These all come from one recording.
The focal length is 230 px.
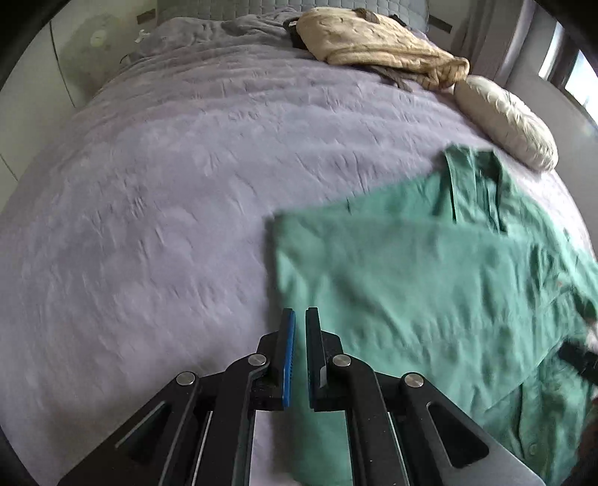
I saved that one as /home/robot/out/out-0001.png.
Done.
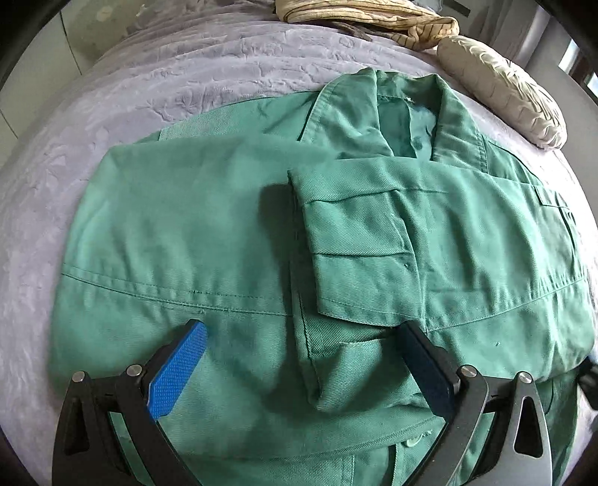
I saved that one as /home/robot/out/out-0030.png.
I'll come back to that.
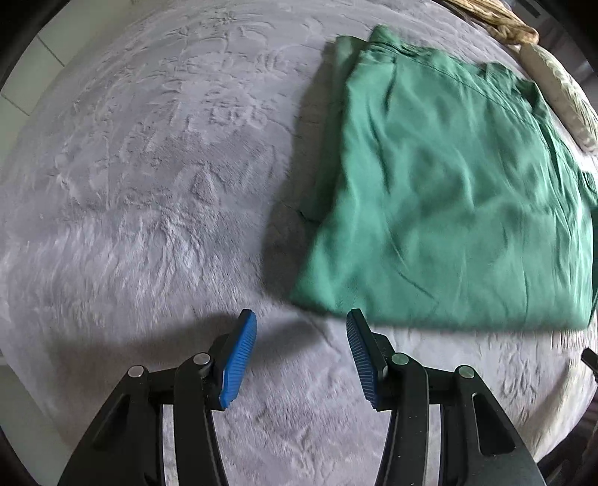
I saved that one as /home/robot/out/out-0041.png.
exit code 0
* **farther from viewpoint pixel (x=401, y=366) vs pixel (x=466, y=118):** pixel (x=466, y=118)
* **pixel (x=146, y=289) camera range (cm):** 15.4
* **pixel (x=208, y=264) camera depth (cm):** 16.2
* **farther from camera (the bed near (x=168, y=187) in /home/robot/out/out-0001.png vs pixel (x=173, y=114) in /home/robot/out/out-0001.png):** pixel (x=173, y=114) in /home/robot/out/out-0001.png
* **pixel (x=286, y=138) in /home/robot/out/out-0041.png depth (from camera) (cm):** 18.8
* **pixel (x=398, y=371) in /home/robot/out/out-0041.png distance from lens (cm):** 6.1
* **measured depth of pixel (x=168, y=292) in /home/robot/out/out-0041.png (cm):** 15.5
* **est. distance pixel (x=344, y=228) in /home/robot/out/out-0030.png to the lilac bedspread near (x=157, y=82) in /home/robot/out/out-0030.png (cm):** 30.3
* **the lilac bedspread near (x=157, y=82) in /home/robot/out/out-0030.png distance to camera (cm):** 19.3
